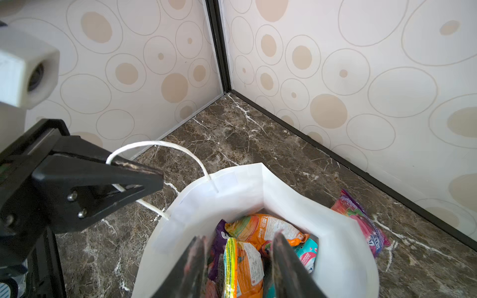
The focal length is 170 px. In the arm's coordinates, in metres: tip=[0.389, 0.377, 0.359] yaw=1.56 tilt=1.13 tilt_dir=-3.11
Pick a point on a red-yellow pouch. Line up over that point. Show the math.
Red-yellow pouch: pixel (243, 265)
Spot straight below the gripper: (250, 267)
Offset right in the picture ≈ -0.007 m
Offset up in the picture ≈ 0.001 m
Picture right, in the arm's axes = (cos(yaw), sin(yaw)) = (cos(1.56), sin(1.56)) = (0.011, 1.000)
Picture up, in the arm's axes = (-sin(yaw), cos(yaw)) = (-1.000, 0.011)
Move = offset right * picture right + offset up * picture up = -0.007 * (0.011, 1.000) + 0.001 * (-1.000, 0.011) = (-0.001, -0.007) m
Target = tip + move = (0.389, 0.377) + (-0.001, -0.007) = (0.388, 0.370) m
Distance to move = sqrt((-0.001)^2 + (-0.007)^2) = 0.007 m
Already lined up (within 0.02 m)? 0.007 < 0.02, so yes
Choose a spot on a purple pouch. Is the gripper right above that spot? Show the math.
Purple pouch: pixel (218, 244)
Spot straight below the gripper: (250, 267)
Offset right in the picture ≈ -0.053 m
Offset up in the picture ≈ 0.033 m
Picture right, in the arm's axes = (cos(yaw), sin(yaw)) = (cos(1.56), sin(1.56)) = (0.011, 1.000)
Picture up, in the arm's axes = (-sin(yaw), cos(yaw)) = (-1.000, 0.011)
Move = offset right * picture right + offset up * picture up = -0.053 * (0.011, 1.000) + 0.033 * (-1.000, 0.011) = (-0.034, -0.053) m
Target = tip + move = (0.389, 0.377) + (-0.034, -0.053) = (0.355, 0.324) m
Distance to move = sqrt((-0.034)^2 + (-0.053)^2) = 0.063 m
Lined up (within 0.02 m)? 0.063 >= 0.02, so no
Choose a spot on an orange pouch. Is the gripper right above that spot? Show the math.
Orange pouch: pixel (260, 227)
Spot straight below the gripper: (250, 267)
Offset right in the picture ≈ 0.019 m
Offset up in the picture ≈ 0.066 m
Picture right, in the arm's axes = (cos(yaw), sin(yaw)) = (cos(1.56), sin(1.56)) = (0.011, 1.000)
Picture up, in the arm's axes = (-sin(yaw), cos(yaw)) = (-1.000, 0.011)
Move = offset right * picture right + offset up * picture up = 0.019 * (0.011, 1.000) + 0.066 * (-1.000, 0.011) = (-0.066, 0.020) m
Target = tip + move = (0.389, 0.377) + (-0.066, 0.020) = (0.323, 0.397) m
Distance to move = sqrt((-0.066)^2 + 0.020^2) = 0.069 m
Lined up (within 0.02 m)? 0.069 >= 0.02, so no
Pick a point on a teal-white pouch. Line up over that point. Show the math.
Teal-white pouch: pixel (307, 254)
Spot straight below the gripper: (250, 267)
Offset right in the picture ≈ 0.087 m
Offset up in the picture ≈ 0.019 m
Picture right, in the arm's axes = (cos(yaw), sin(yaw)) = (cos(1.56), sin(1.56)) = (0.011, 1.000)
Picture up, in the arm's axes = (-sin(yaw), cos(yaw)) = (-1.000, 0.011)
Move = offset right * picture right + offset up * picture up = 0.087 * (0.011, 1.000) + 0.019 * (-1.000, 0.011) = (-0.018, 0.087) m
Target = tip + move = (0.389, 0.377) + (-0.018, 0.087) = (0.371, 0.464) m
Distance to move = sqrt((-0.018)^2 + 0.087^2) = 0.089 m
Already lined up (within 0.02 m)? 0.089 >= 0.02, so no
